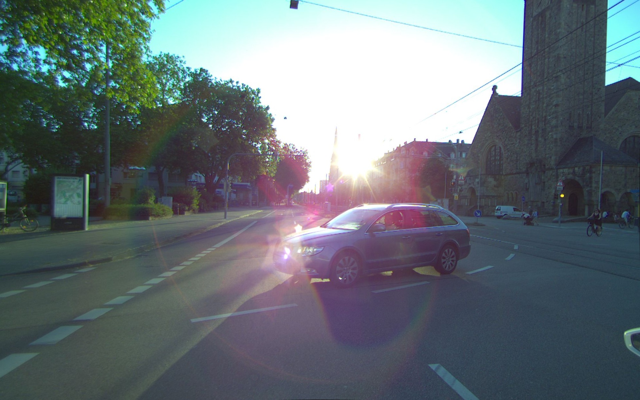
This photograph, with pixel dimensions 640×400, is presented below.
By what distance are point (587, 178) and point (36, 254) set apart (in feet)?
163

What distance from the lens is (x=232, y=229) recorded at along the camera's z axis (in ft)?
58.5

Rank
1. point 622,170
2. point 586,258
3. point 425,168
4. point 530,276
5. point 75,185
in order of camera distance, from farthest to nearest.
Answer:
1. point 425,168
2. point 622,170
3. point 75,185
4. point 586,258
5. point 530,276

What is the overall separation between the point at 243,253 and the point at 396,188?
226 ft

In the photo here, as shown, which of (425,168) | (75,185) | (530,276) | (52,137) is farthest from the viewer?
(425,168)

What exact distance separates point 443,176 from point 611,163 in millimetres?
30736

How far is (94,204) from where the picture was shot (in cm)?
2457

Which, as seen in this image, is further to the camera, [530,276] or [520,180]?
[520,180]

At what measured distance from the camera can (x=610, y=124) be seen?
4729 centimetres

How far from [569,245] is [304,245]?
1204 centimetres

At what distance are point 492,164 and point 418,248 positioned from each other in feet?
194

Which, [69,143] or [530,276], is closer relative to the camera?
[530,276]

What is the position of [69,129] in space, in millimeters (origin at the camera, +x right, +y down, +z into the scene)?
(-36989, -10302, 47992)

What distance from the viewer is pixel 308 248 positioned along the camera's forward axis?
20.4 ft

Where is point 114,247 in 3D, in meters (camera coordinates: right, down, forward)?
(-6.41, 1.32, 10.11)

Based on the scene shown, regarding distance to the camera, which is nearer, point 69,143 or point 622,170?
point 622,170

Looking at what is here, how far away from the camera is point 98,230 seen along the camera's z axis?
13.8 meters

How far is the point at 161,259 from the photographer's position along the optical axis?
885 centimetres

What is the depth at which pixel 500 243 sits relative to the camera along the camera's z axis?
41.5ft

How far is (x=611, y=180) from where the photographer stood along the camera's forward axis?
1555 inches

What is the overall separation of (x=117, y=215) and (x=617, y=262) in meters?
25.7

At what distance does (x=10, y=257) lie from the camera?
26.8ft

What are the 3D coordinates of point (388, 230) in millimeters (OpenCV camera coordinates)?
(1325, 539, 6538)
